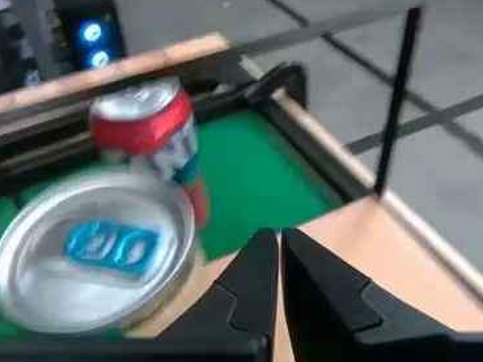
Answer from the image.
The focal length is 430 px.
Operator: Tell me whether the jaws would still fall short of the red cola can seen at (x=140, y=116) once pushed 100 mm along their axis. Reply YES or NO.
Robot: YES
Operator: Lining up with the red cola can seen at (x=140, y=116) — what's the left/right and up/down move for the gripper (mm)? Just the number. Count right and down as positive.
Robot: (-73, -1)
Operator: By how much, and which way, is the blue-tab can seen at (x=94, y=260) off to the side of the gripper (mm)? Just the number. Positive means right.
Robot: -48
